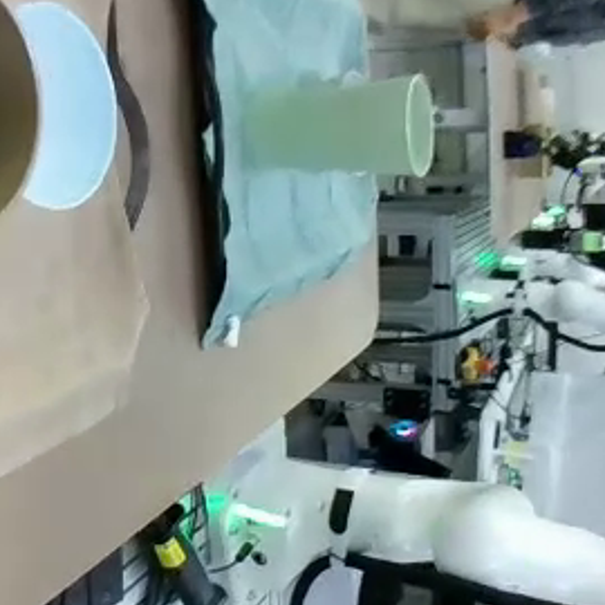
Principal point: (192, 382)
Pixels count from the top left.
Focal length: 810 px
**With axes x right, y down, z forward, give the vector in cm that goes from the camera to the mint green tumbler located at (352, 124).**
(13.7, -22.1, 66.4)

